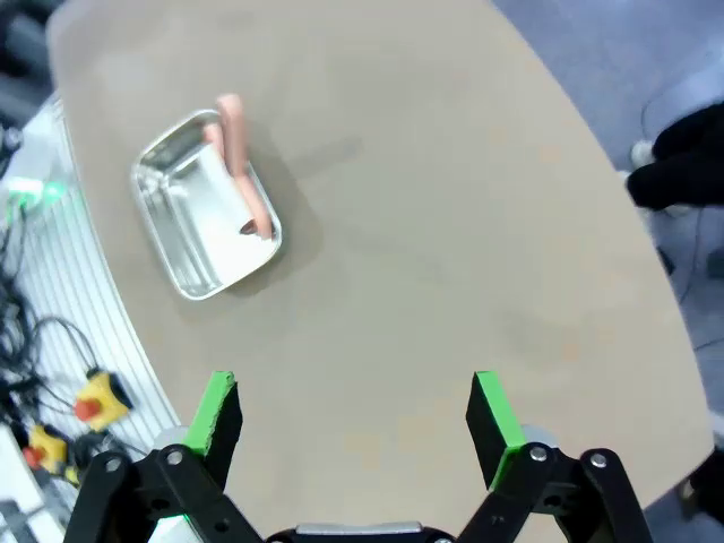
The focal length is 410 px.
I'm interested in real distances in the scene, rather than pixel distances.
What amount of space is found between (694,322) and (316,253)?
4.764 feet

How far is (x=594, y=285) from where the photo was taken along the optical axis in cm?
40.1

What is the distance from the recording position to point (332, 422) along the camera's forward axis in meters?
0.429

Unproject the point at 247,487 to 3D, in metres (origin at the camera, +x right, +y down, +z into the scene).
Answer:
(-0.140, 0.251, 0.439)

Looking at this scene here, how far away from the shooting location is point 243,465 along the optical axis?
43.9 cm

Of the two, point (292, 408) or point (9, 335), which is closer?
point (292, 408)

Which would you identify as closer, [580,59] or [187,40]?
[187,40]

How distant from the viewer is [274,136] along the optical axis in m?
0.442

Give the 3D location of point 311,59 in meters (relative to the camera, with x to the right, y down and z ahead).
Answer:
(-0.061, -0.262, 0.441)

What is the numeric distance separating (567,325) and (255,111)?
0.428m

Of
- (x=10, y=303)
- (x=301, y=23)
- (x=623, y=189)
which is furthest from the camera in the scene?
(x=10, y=303)

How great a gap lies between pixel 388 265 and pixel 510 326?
0.144m

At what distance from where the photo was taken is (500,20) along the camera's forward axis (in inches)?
16.42

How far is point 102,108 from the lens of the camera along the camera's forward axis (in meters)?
0.474

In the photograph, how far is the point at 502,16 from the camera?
1.368ft

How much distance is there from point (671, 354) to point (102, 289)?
861 mm

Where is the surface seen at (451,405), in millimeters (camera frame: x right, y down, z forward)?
(94, 135, 417)

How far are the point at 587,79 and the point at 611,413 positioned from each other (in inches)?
50.96

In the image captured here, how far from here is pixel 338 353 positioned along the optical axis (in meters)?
0.429

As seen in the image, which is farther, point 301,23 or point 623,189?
point 301,23

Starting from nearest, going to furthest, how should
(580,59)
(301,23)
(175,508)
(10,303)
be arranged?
(175,508) → (301,23) → (10,303) → (580,59)

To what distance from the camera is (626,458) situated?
0.393m

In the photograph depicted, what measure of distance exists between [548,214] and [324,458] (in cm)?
36.4
